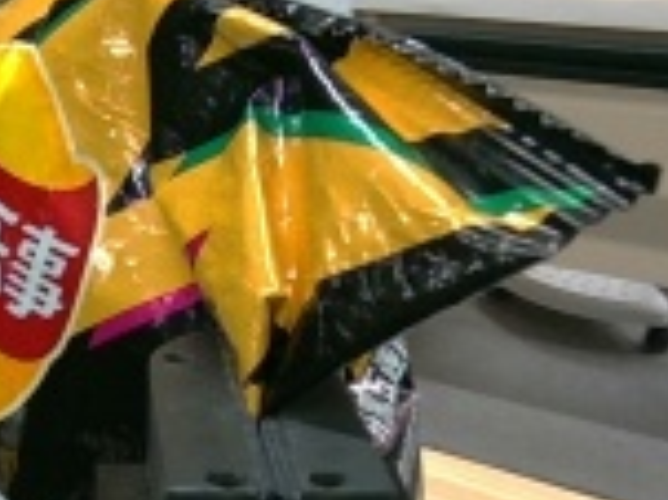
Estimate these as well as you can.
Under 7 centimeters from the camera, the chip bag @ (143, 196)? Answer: No.
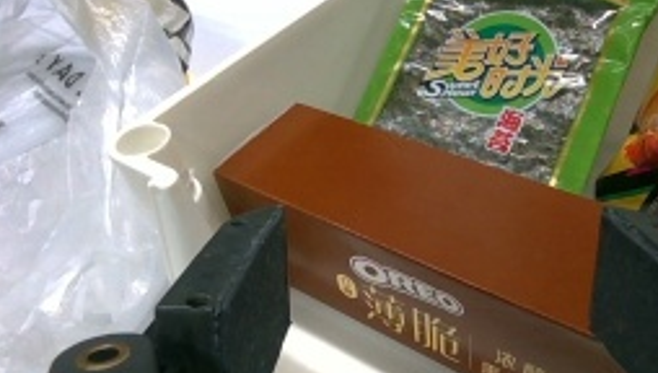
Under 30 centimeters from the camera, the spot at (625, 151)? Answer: Yes.
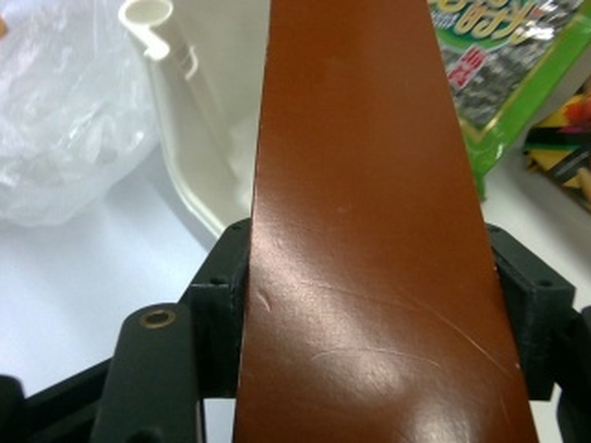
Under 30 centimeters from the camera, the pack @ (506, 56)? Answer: Yes.
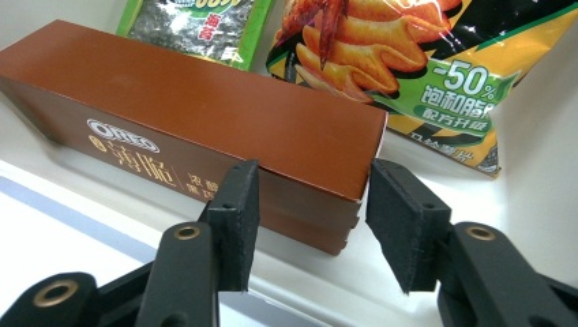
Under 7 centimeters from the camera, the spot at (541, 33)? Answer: No.
